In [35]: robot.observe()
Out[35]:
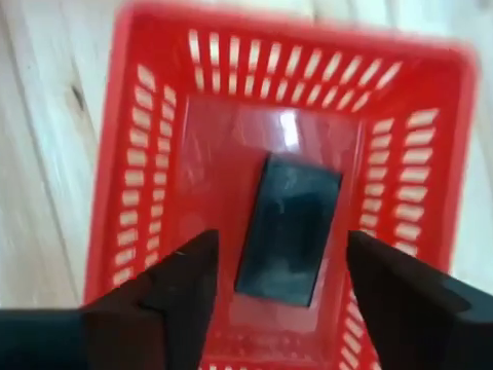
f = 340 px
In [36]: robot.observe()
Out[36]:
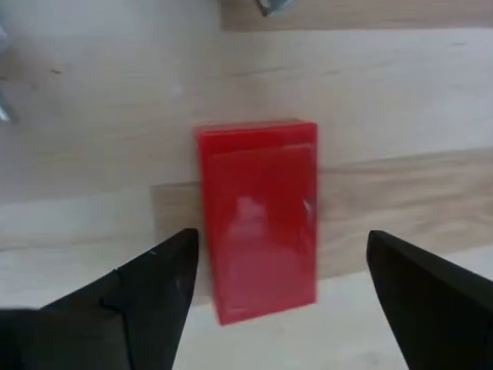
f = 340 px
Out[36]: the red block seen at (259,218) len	0.06m.
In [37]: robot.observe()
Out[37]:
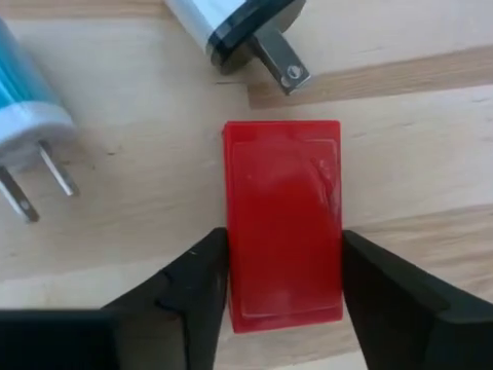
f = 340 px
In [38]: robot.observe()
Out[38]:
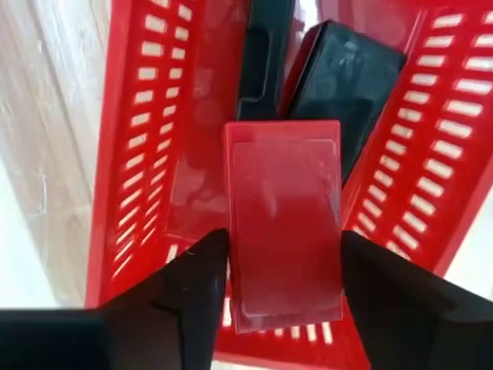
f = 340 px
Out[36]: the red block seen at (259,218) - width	0.03m.
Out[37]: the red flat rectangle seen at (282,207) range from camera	0.10m.
